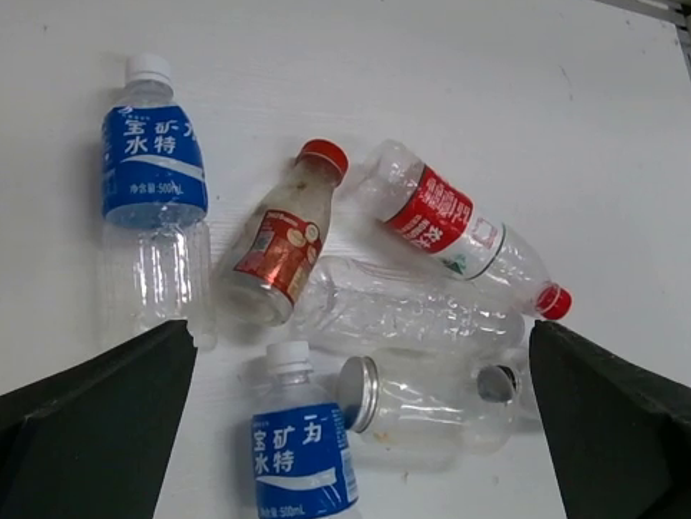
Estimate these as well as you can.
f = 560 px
### Looking at this photo, what's the depth of the surface at <577, 390>, in cm? Answer in JSON.
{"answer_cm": 11.0}

### The surface at <48, 232> and the surface at <377, 197>: which one is nearer to the camera? Answer in JSON.
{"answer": "surface at <48, 232>"}

### Compare the depth of the surface at <360, 23> and the surface at <138, 432>. Which is farther? Answer in JSON.
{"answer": "surface at <360, 23>"}

### Quick one: the surface at <538, 274> or the surface at <473, 25>, which is farther out from the camera? Answer in JSON.
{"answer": "surface at <473, 25>"}

### how far away is the surface at <473, 25> from the surface at <377, 197>
I need it in cm. Answer in JSON.
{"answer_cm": 27.4}

